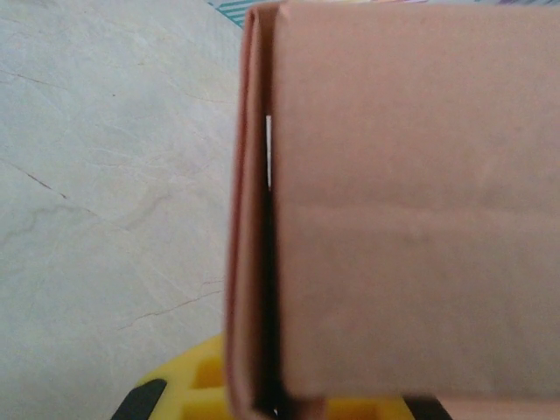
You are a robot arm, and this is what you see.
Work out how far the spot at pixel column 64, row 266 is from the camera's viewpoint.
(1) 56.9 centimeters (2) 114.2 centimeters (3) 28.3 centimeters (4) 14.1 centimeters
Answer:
4
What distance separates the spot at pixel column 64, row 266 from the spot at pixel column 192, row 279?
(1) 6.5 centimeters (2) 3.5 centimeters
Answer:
1
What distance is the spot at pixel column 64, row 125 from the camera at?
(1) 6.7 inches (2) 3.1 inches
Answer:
1
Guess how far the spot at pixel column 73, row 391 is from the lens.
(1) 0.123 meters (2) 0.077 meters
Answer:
1
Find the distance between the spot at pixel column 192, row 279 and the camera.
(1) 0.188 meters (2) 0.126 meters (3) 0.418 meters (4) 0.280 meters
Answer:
1
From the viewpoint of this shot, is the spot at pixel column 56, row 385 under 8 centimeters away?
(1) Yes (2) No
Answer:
2
